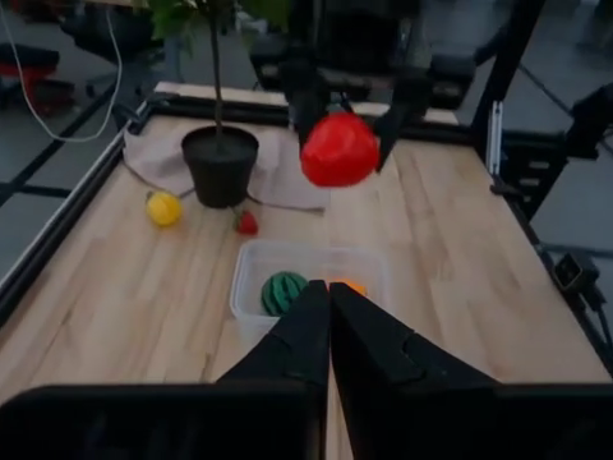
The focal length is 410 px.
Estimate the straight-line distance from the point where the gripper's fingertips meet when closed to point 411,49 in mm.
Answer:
298

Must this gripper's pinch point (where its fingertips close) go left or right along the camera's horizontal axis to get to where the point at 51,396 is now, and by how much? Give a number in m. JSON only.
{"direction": "left", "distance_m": 0.028}

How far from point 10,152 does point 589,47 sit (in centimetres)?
606.7

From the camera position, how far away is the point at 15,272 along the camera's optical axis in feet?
1.634

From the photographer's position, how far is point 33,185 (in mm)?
1990

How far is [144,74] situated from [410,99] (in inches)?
107.34

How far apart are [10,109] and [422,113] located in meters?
3.028

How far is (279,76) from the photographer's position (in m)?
0.360

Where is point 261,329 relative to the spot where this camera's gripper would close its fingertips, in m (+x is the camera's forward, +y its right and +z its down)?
(0.319, -0.053, 0.083)

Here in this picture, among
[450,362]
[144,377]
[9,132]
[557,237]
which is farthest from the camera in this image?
[9,132]

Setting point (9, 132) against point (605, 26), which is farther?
point (605, 26)

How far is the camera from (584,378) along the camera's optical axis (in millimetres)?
506

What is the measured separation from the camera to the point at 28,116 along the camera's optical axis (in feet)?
8.220

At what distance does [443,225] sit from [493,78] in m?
0.369

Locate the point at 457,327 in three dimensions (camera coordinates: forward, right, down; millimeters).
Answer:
(543, 197, 127)

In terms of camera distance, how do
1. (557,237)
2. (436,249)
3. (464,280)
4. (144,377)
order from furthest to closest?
(557,237), (436,249), (464,280), (144,377)

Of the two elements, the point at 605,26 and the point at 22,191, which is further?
the point at 605,26

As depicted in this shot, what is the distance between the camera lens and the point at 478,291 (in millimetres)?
598

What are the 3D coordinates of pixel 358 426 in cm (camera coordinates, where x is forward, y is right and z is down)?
(7.9, 1.0, 3.8)

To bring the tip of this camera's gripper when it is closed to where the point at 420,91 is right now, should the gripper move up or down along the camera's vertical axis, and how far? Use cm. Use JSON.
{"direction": "up", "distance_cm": 13.0}

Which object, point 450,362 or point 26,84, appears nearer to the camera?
point 450,362

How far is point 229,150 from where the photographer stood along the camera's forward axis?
65.9cm

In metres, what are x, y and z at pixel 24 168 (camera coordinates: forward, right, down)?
(2.093, -1.469, -0.323)

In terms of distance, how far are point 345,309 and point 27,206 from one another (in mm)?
2209

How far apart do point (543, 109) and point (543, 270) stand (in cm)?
340.0

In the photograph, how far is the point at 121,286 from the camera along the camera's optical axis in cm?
52.6

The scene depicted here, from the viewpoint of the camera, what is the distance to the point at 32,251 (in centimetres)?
53.1
